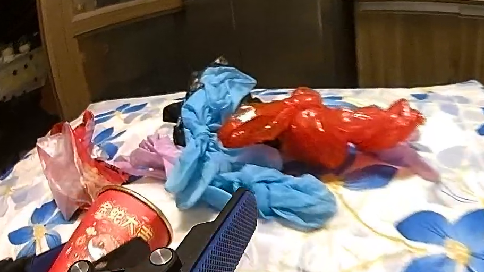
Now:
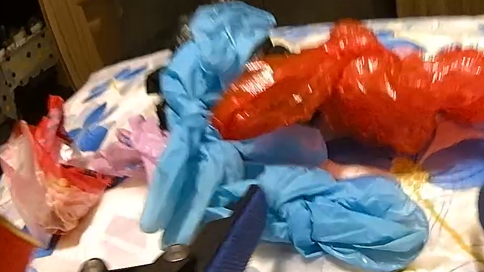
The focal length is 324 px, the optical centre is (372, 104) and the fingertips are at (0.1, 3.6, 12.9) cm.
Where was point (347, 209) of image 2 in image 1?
[289, 188]
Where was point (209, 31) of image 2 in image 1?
[214, 83]
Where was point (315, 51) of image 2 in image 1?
[280, 102]
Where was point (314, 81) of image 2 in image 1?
[278, 118]
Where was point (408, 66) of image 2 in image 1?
[333, 113]
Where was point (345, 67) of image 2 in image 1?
[296, 113]
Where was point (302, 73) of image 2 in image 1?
[271, 113]
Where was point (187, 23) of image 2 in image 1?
[198, 77]
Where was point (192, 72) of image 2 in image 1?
[203, 108]
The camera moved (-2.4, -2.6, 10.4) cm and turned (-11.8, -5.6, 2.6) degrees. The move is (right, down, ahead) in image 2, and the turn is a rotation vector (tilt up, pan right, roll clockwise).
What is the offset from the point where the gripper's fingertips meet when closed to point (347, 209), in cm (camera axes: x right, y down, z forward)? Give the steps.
Match in image 1: (289, 188)
Lens distortion: small
With the camera's turn undone = (289, 188) rotated by (11.8, 5.6, -2.6) degrees = (326, 121)
Parallax in y = 121 - 209 = -88 px
Pixels from centre = 121 - 104 = 17 px
Depth = (focal length * move down - pixels from centre * move ahead) / parallax = (324 * (-2.6) - 17 * 10.4) / (-88) = (-842.4 - 176.8) / (-88) = -1019.2 / (-88) = 11.6 cm
Right of the camera = (x - centre x) * depth / focal length = (347 - 372) * 11.6 / 324 = -0.9 cm
Down from the camera = (y - centre y) * depth / focal length = (209 - 104) * 11.6 / 324 = 3.8 cm
From the fingertips = (right, down, depth) - fingertips = (-0.9, 3.8, 11.6) - (0.1, 3.6, 12.9) = (-1.0, 0.2, -1.3) cm
Between the fingers? yes
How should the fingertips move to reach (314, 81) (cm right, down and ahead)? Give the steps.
Match in image 1: (278, 118)
Lens distortion: small
With the camera's turn undone = (278, 118) rotated by (11.8, 5.6, -2.6) degrees = (310, 55)
Parallax in y = 55 - 81 = -26 px
Pixels from centre = 55 - 104 = -49 px
Depth = (focal length * move down - pixels from centre * move ahead) / parallax = (324 * (-2.6) - (-49) * 10.4) / (-26) = (-842.4 - (-509.6)) / (-26) = -332.8 / (-26) = 12.8 cm
Right of the camera = (x - centre x) * depth / focal length = (314 - 372) * 12.8 / 324 = -2.3 cm
Down from the camera = (y - centre y) * depth / focal length = (81 - 104) * 12.8 / 324 = -0.9 cm
From the fingertips = (right, down, depth) - fingertips = (-2.3, -0.9, 12.8) - (0.1, 3.6, 12.9) = (-2.4, -4.5, -0.1) cm
Between the fingers? no
